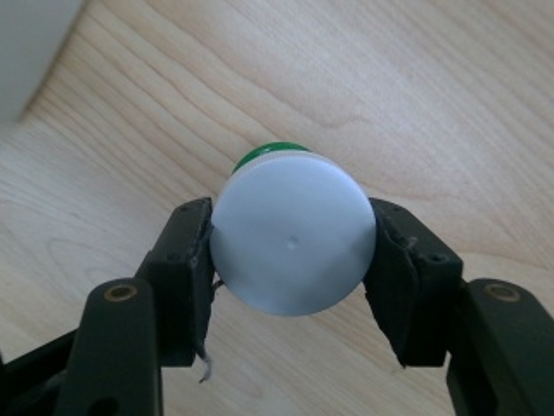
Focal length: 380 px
Which of the white-capped green container @ (291, 243) or the spot at (101, 274) is the shorter distance from the camera?
Answer: the white-capped green container @ (291, 243)
What's the depth to the spot at (276, 195)? Report lengths in mm.
Answer: approximately 88mm
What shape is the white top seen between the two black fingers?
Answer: Round, like a disc
Work out how much farther the spot at (281, 59) lies from the camera than the spot at (260, 217) does. Report lengths in mm.
Answer: approximately 62mm
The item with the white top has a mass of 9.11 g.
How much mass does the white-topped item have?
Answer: 9.11 g
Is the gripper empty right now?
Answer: No, it's holding something
Is the spot at (416, 325) nearer to the point the photo was taken from than the spot at (502, 198)?
Answer: yes
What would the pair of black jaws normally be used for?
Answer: Gripping and picking up objects
